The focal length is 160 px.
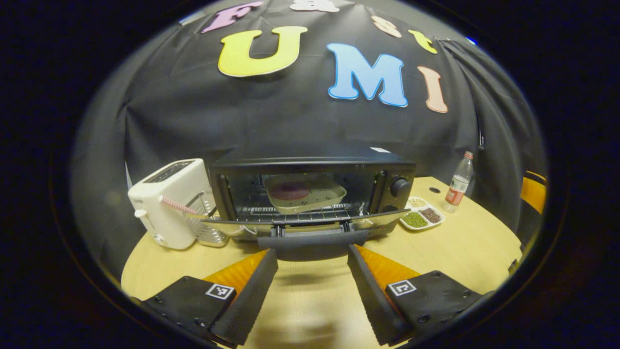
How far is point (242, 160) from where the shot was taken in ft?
0.765

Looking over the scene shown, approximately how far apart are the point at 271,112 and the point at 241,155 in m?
0.297

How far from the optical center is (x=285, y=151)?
0.291 m

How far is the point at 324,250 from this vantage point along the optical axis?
15.0 centimetres

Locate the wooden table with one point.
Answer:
(462, 246)

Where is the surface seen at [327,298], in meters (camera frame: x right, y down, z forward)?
(0.031, 0.231, 0.186)

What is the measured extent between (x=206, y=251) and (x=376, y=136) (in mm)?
691

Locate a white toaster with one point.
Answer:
[167,201]

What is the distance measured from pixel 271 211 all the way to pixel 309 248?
9.85 inches

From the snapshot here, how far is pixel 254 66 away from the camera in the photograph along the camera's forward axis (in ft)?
1.332

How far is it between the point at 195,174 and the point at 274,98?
36.5 centimetres

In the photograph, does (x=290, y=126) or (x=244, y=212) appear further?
(x=290, y=126)

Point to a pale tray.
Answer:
(307, 193)

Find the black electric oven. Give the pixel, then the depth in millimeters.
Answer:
(312,166), 229 millimeters

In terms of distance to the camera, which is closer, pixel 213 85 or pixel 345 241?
pixel 345 241

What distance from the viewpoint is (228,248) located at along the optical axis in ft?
0.945

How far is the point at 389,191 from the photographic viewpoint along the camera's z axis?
10.60 inches

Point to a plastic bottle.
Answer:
[457, 183]

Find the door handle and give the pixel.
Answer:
(312, 239)

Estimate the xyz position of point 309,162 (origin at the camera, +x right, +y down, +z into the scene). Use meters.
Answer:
(-0.001, -0.021, 0.230)

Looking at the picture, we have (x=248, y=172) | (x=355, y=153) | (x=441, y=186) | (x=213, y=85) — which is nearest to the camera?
(x=248, y=172)

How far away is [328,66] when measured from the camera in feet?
1.513

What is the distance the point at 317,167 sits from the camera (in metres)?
0.231
